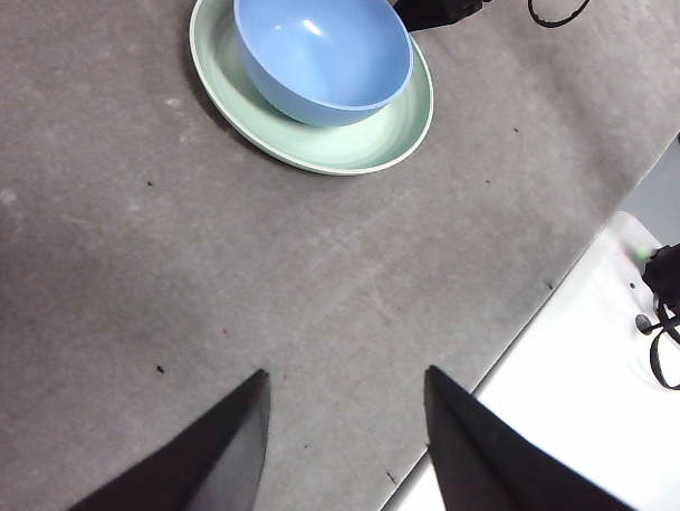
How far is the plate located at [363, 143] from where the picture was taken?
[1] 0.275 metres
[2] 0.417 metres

[2] 0.417 metres

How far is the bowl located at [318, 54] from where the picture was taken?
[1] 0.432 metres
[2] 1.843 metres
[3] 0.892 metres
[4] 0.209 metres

[1] 0.432 metres

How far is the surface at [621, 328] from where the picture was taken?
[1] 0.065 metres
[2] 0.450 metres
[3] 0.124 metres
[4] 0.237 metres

[2] 0.450 metres

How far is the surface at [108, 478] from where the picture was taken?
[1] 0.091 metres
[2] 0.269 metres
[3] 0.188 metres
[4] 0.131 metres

[2] 0.269 metres

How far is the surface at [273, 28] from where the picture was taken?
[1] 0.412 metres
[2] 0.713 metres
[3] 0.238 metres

[1] 0.412 metres

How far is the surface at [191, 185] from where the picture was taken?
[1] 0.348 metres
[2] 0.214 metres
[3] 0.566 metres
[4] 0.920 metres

[1] 0.348 metres

